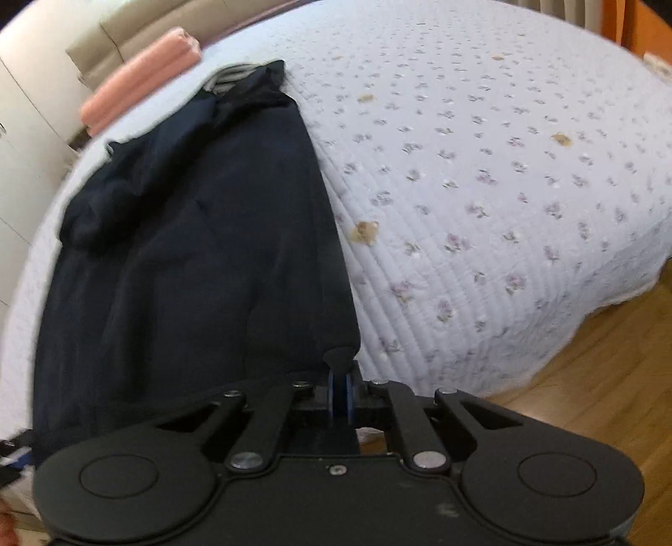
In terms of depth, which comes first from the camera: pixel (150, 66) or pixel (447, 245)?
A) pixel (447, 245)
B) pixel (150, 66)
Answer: A
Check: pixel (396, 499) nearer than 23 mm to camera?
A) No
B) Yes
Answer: A
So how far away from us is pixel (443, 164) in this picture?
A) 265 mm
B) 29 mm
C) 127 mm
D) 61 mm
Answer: A
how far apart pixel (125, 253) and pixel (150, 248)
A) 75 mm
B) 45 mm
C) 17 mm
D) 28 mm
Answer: A
